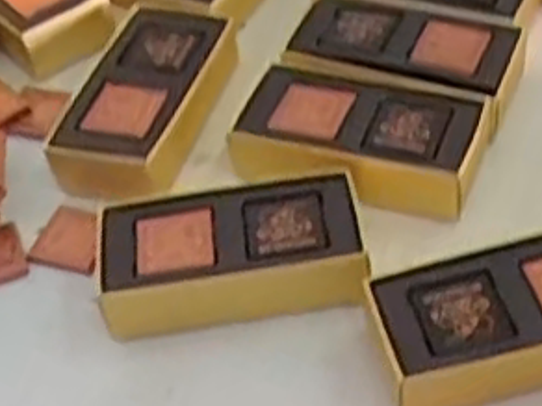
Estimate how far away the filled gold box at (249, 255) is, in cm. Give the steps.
Endpoints: (97, 276), (361, 234)
Actual size ≈ 11.7 cm
Size in the image = √((361 - 97)² + (276 - 234)²) = 267 px
Focal length ≈ 1100 px
Distance from the camera = focal length · actual size / size in the image = 1100 · 11.7 / 267 = 48.2 cm
